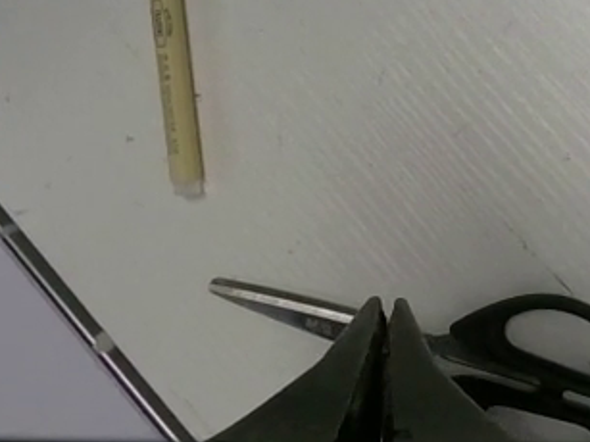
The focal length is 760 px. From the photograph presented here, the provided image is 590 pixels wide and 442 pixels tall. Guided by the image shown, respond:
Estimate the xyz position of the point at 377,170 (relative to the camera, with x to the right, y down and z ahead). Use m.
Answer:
(0.029, -0.018, 0.264)

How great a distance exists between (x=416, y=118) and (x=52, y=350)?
0.617 ft

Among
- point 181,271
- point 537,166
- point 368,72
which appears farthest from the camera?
point 181,271

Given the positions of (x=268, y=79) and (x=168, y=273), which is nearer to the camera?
(x=268, y=79)

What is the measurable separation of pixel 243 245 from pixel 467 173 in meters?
0.091

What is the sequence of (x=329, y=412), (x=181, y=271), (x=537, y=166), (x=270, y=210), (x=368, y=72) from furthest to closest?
(x=181, y=271) > (x=270, y=210) > (x=368, y=72) > (x=537, y=166) > (x=329, y=412)

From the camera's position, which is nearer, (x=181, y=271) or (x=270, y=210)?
(x=270, y=210)

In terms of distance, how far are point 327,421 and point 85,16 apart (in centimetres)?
25.7

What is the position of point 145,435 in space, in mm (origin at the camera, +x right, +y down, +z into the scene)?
(-61, 89, 323)

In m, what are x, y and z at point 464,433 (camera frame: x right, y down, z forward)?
(0.019, 0.024, 0.082)

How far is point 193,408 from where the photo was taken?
0.312 metres

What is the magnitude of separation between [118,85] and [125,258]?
68 mm

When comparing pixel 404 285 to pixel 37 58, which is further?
pixel 37 58

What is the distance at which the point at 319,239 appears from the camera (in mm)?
277

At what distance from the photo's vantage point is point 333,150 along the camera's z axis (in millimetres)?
270

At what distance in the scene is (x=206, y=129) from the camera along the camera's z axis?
291 mm

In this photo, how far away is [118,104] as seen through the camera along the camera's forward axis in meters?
0.307

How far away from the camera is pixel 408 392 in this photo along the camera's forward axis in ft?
0.314

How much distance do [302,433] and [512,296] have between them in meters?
0.178

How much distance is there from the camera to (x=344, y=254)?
27.4cm

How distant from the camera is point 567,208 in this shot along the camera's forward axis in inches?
9.31

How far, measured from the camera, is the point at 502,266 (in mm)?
248
